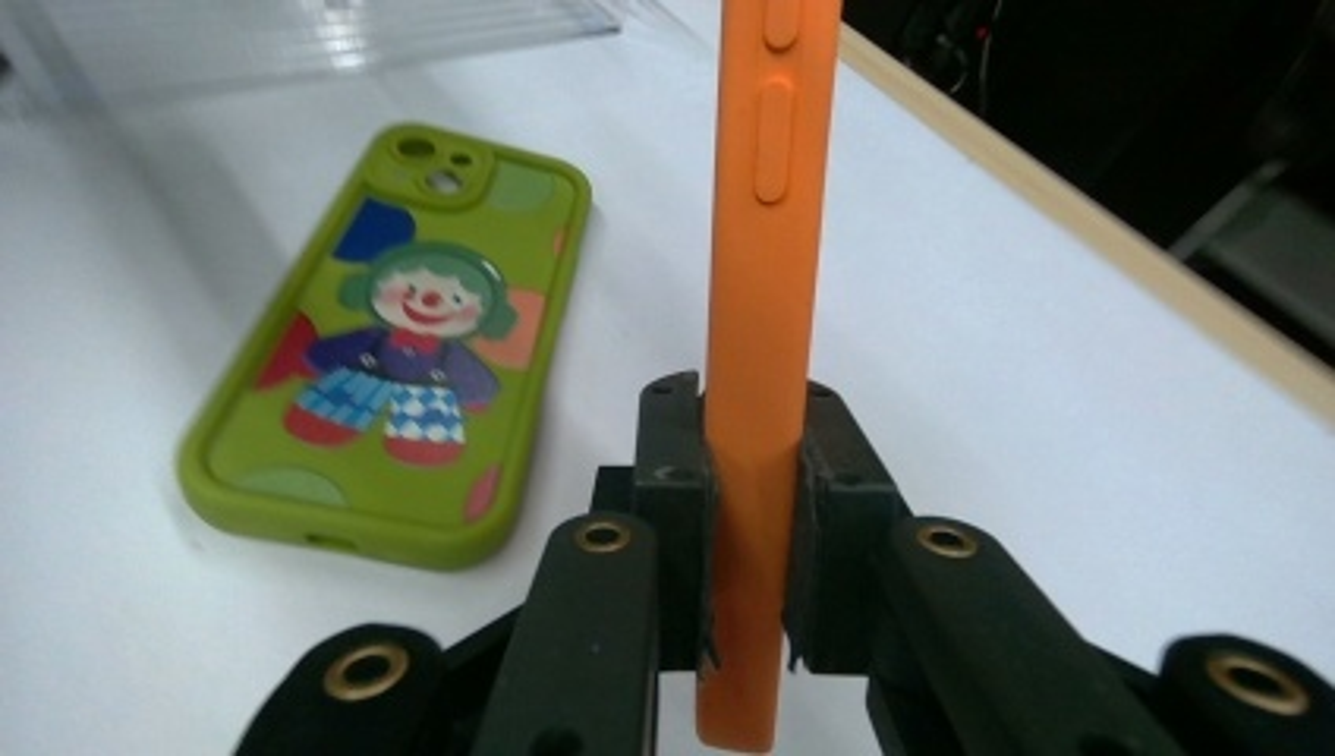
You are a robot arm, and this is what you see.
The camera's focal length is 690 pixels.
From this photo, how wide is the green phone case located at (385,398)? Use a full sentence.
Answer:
The real width of the green phone case located at (385,398) is roughly 7.4 centimeters.
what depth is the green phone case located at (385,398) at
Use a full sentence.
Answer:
The camera depth at the green phone case located at (385,398) is 17.1 centimeters.
